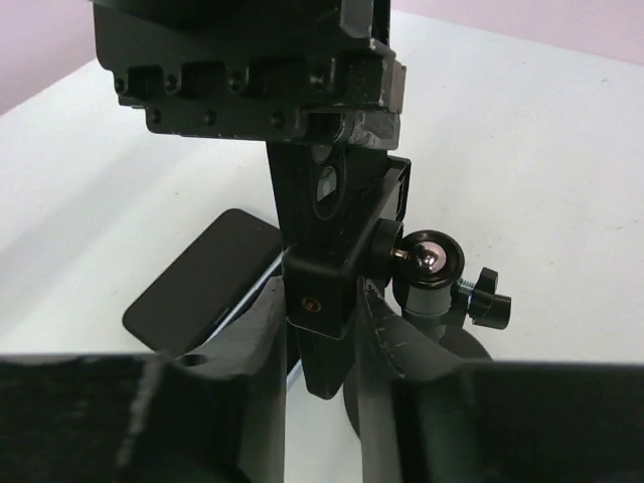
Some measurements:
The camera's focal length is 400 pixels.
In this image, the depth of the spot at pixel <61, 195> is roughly 439 mm.
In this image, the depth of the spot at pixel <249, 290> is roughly 348 mm.
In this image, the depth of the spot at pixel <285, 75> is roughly 80 mm.
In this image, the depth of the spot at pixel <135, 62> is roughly 92 mm.
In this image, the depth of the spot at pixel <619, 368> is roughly 34 mm.
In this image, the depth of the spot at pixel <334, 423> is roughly 289 mm.
